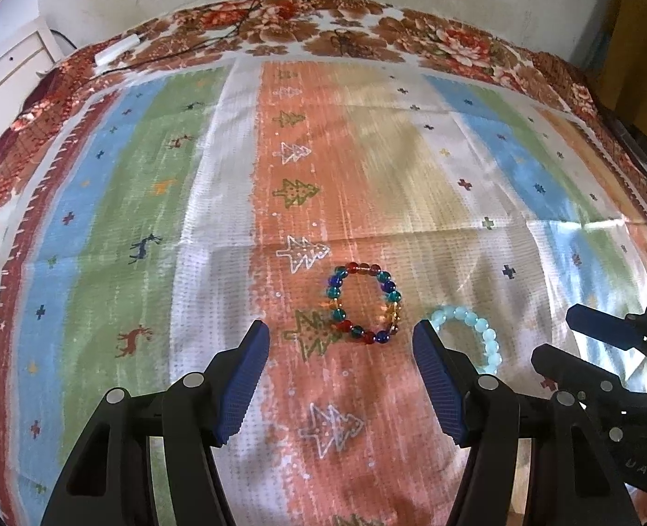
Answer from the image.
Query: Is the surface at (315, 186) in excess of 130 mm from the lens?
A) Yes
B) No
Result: A
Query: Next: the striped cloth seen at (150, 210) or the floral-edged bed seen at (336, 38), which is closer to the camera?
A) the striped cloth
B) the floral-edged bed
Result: A
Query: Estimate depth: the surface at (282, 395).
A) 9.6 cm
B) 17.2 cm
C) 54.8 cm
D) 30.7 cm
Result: B
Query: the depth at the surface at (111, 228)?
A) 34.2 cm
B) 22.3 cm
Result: B
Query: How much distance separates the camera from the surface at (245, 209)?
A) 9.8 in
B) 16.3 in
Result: A
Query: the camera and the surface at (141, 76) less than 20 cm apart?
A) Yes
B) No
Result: B
